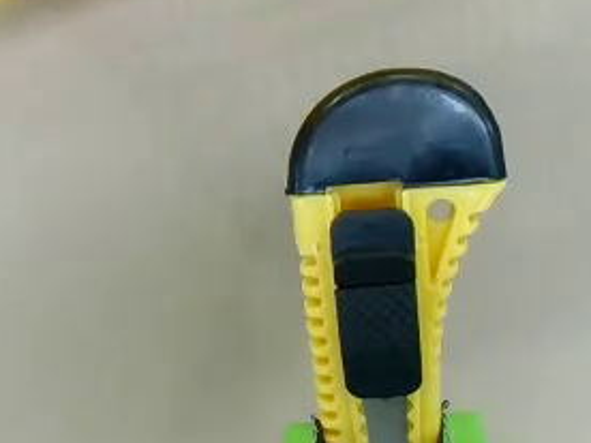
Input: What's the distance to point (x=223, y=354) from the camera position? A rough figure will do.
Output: It's 0.41 m away.
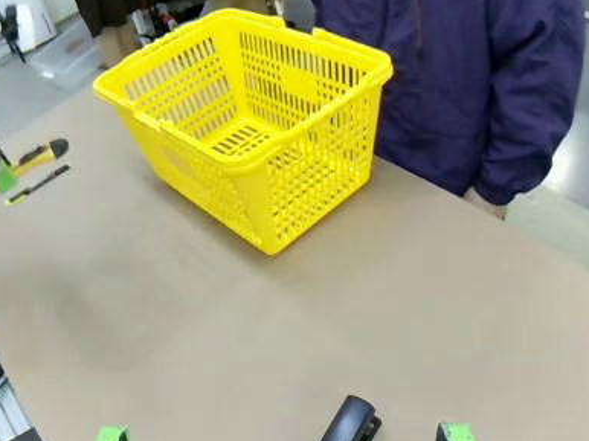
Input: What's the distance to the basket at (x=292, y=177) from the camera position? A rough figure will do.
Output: It's 0.62 m away.
